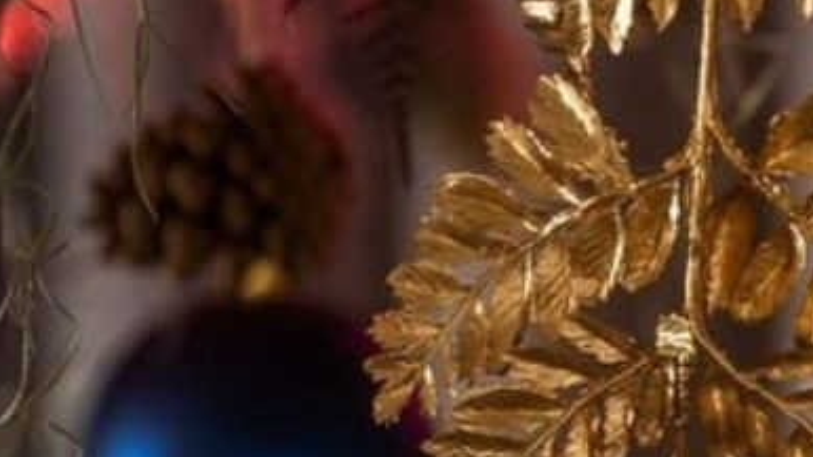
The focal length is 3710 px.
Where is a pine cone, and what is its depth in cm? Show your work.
Location: (226, 186)
Edges: (91, 222), (342, 159)
Size in pixels = √((342 − 91)² + (222 − 159)²) = 259 px
Actual size ≈ 6.5 cm
Depth = focal length × actual size ÷ size in pixels = 3710 × 6.5 ÷ 259 = 93.1 cm
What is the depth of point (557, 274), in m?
0.725
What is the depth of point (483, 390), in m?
0.723
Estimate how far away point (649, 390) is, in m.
0.730
